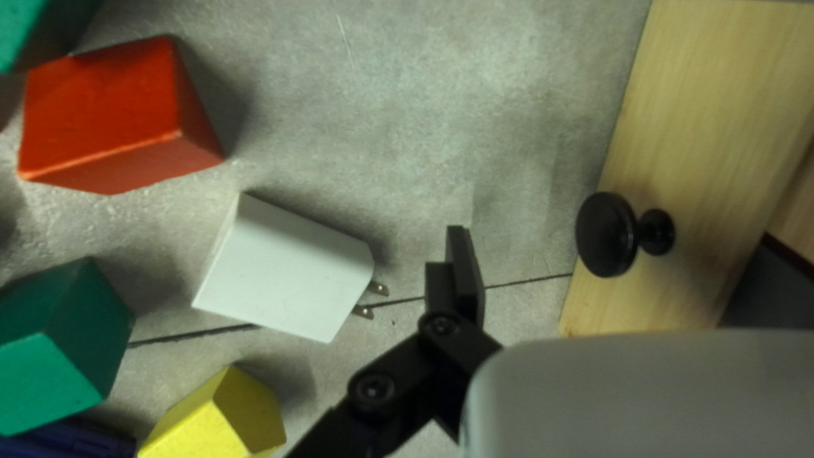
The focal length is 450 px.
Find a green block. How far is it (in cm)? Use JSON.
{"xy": [66, 317], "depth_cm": 13.7}
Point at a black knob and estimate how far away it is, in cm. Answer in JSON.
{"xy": [611, 235], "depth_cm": 16.7}
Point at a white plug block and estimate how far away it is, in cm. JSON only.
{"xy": [289, 271], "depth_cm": 15.5}
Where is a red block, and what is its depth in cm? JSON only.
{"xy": [117, 127], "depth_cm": 11.4}
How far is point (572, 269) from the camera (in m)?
0.224
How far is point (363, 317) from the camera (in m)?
0.204
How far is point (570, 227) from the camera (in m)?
0.211
